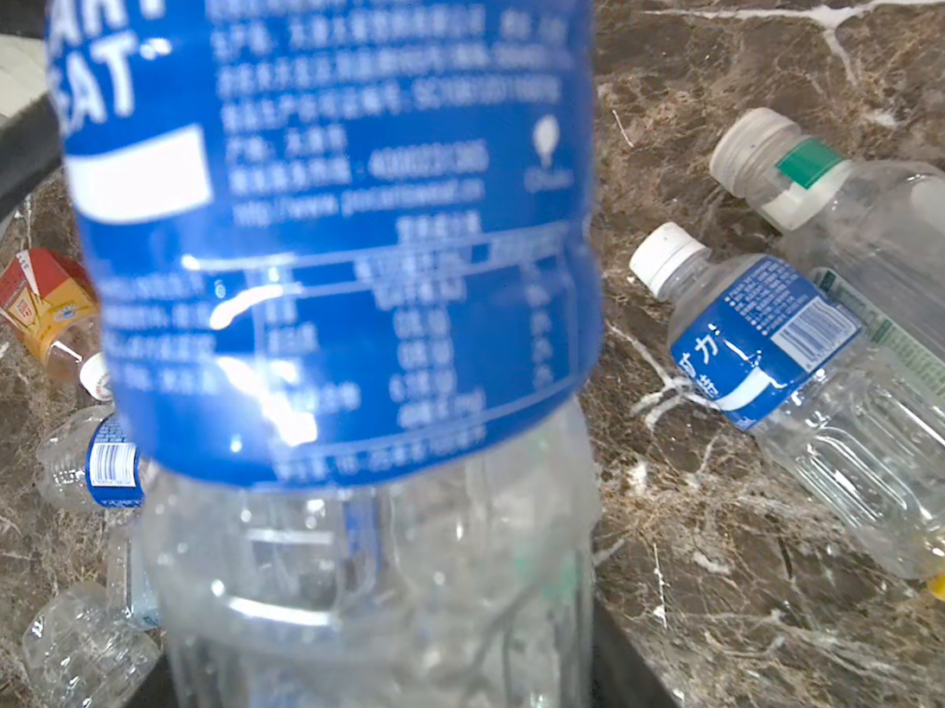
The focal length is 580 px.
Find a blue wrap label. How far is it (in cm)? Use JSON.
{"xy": [769, 331], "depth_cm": 23.8}
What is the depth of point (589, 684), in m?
0.072
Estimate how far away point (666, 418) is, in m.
0.300
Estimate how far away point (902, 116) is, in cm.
30.1
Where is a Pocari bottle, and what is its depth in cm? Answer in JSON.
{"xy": [320, 7], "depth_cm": 4.4}
